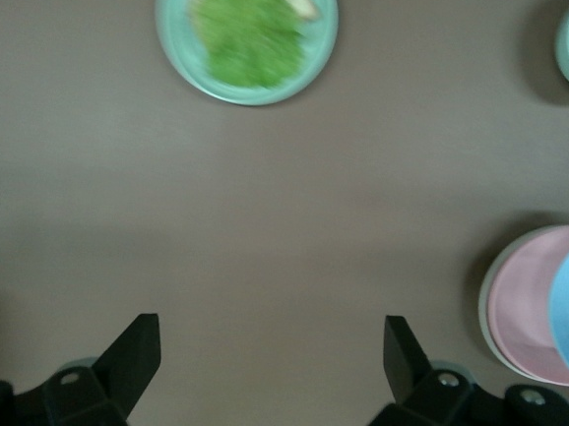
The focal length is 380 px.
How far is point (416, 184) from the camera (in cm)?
47.3
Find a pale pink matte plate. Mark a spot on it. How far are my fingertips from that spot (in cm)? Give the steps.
Where the fingertips would meet: pixel (271, 338), depth ≈ 16.4 cm
Pale pink matte plate: pixel (516, 298), depth ≈ 46.4 cm
Ahead = object depth − fingertip depth = 46.4 − 16.4 = 30.0 cm
Right of the fingertips ≈ 28.1 cm
Down from the fingertips ≈ 6.6 cm
Straight-line distance = √(ahead² + right² + down²) = √(30.0² + 28.1² + 6.6²) = 41.6 cm
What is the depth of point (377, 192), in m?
0.47
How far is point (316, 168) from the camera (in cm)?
47.3
